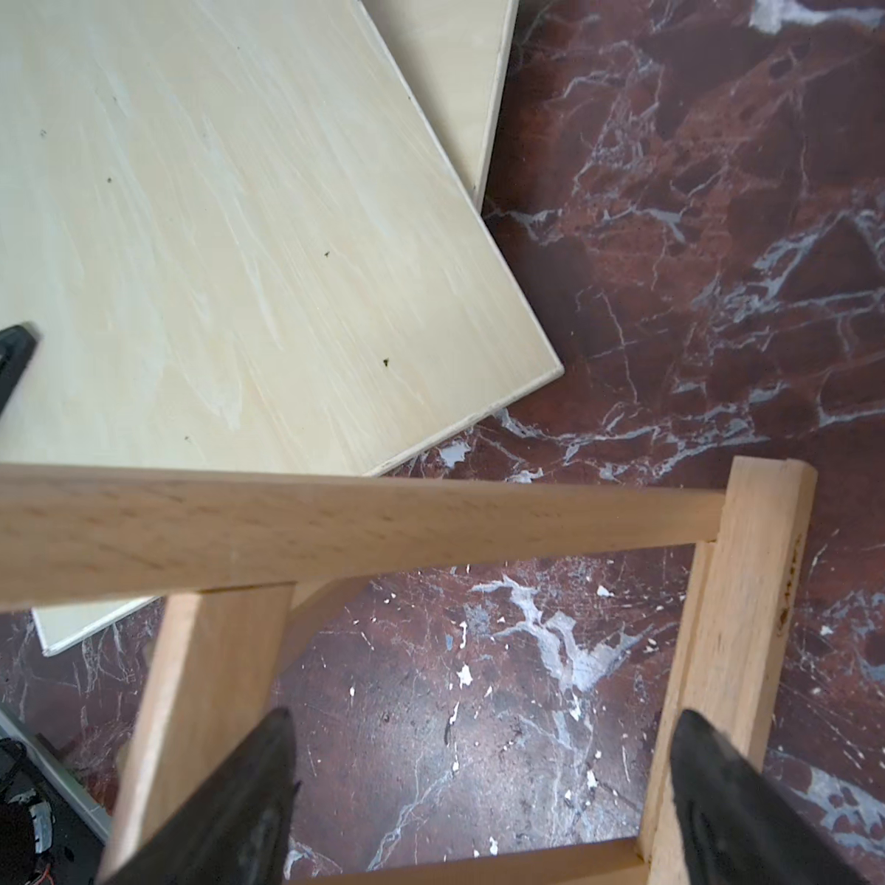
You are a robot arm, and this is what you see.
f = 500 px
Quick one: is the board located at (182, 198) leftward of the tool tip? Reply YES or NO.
YES.
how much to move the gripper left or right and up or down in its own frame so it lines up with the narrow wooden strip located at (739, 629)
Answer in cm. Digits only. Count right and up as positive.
(9.9, -5.6)
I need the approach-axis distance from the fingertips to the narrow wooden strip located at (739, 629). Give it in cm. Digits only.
8.0
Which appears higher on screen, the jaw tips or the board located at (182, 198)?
The board located at (182, 198).
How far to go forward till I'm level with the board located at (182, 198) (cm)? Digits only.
24.8
